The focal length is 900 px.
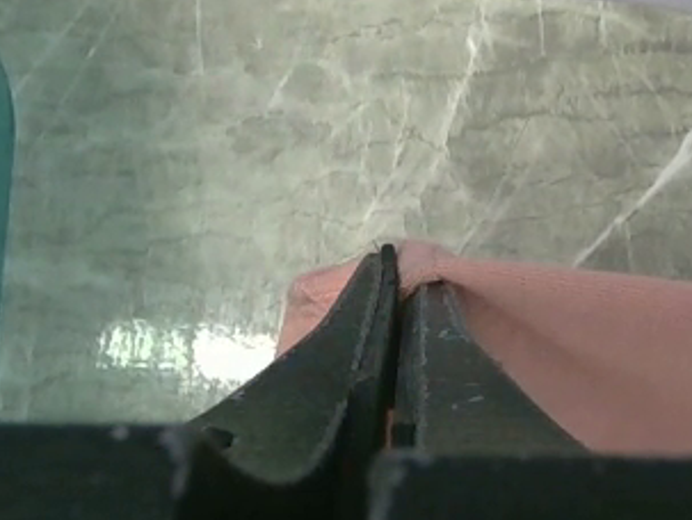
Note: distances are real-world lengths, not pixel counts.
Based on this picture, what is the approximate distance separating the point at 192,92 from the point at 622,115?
12.1cm

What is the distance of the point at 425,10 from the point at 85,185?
0.108 m

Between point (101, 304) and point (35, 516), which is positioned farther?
point (101, 304)

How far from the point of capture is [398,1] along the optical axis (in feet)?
0.828

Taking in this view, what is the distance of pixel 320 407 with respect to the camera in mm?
87

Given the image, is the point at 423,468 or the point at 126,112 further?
the point at 126,112

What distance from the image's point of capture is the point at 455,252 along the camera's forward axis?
0.244 meters

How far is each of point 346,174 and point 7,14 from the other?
11.0 cm

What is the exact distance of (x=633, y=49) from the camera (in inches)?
9.58

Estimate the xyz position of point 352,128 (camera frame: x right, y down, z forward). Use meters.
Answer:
(0.002, -0.037, 0.250)

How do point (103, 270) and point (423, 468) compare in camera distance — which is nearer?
point (423, 468)

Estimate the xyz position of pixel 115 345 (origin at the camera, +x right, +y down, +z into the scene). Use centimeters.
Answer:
(-6.1, 2.2, 25.0)

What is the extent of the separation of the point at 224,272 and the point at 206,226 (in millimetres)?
14

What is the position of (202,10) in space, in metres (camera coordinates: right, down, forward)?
(-0.041, -0.072, 0.259)

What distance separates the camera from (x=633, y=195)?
23.9 cm

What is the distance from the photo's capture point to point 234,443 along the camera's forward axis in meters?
0.078

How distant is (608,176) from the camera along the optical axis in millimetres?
240

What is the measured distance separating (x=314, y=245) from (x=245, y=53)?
5.9 cm

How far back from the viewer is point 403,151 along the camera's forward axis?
9.74 inches

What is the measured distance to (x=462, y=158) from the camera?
24.5 cm
